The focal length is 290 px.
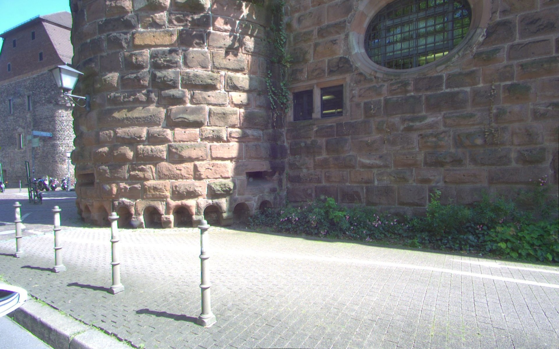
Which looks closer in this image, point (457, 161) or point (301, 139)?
point (457, 161)

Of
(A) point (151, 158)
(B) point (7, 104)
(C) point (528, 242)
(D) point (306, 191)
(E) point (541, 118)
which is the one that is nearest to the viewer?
(C) point (528, 242)

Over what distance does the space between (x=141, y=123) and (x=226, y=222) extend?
3.04 meters

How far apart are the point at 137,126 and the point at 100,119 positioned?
107 cm

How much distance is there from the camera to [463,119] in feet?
19.4

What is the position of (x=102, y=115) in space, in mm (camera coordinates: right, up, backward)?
(-4335, 1517, -6988)

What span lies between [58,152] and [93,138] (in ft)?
118

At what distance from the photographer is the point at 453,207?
546 cm

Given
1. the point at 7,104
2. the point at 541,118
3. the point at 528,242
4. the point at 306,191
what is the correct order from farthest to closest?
the point at 7,104
the point at 306,191
the point at 541,118
the point at 528,242

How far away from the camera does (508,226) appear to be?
5.09m

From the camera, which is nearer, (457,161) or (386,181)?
(457,161)

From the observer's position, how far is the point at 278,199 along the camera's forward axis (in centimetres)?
788

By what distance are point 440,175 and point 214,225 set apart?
213 inches

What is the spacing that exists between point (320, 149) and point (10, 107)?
2013 inches

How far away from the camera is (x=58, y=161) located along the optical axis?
115 feet

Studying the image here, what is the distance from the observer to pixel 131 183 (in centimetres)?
684

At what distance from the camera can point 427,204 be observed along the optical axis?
20.8 ft

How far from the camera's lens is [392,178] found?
6656 mm

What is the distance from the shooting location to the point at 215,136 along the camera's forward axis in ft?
22.6

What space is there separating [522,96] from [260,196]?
5.86 metres

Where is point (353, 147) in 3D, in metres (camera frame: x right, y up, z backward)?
(1.84, 0.79, -7.13)

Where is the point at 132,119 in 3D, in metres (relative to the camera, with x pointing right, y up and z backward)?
(-3.47, 1.37, -6.75)

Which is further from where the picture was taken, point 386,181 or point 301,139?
point 301,139
